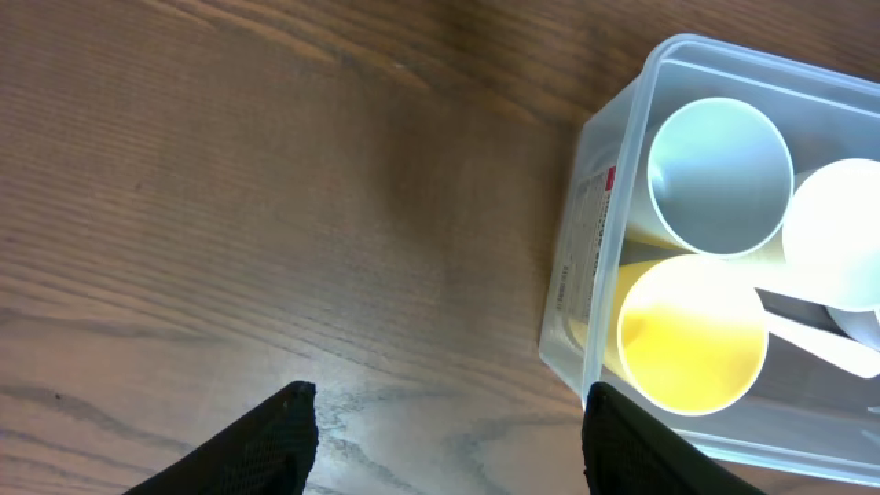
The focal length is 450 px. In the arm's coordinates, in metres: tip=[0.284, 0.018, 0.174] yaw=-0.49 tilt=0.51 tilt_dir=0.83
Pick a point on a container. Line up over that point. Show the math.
Container: at (802, 425)
Where the gripper would land: (398, 314)
Error right in the picture ≈ 0.282 m
Error up in the picture ≈ -0.078 m
Picture right, in the arm's axes = (cos(yaw), sin(yaw)) = (cos(-0.49), sin(-0.49)) = (0.882, -0.471)
Picture up, in the arm's axes = (-sin(yaw), cos(yaw)) = (0.471, 0.882)
Move = error right * picture right + error up * picture up = 0.282 * (0.882, -0.471) + (-0.078) * (0.471, 0.882) = (0.212, -0.202) m
Goal = tip + move = (0.284, 0.018) + (0.212, -0.202) = (0.496, -0.184) m
Distance to move = sqrt(0.212^2 + (-0.202)^2) = 0.293 m
Lined up before the move (within 0.02 m)? 0.293 >= 0.02, so no
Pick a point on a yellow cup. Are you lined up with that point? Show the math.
Yellow cup: at (685, 348)
Where the gripper would land: (398, 314)
Error right in the picture ≈ 0.156 m
Error up in the picture ≈ -0.013 m
Picture right, in the arm's axes = (cos(yaw), sin(yaw)) = (cos(-0.49), sin(-0.49)) = (0.882, -0.471)
Picture up, in the arm's axes = (-sin(yaw), cos(yaw)) = (0.471, 0.882)
Move = error right * picture right + error up * picture up = 0.156 * (0.882, -0.471) + (-0.013) * (0.471, 0.882) = (0.131, -0.085) m
Goal = tip + move = (0.284, 0.018) + (0.131, -0.085) = (0.415, -0.067) m
Distance to move = sqrt(0.131^2 + (-0.085)^2) = 0.156 m
Lined up (within 0.02 m)? 0.156 >= 0.02, so no
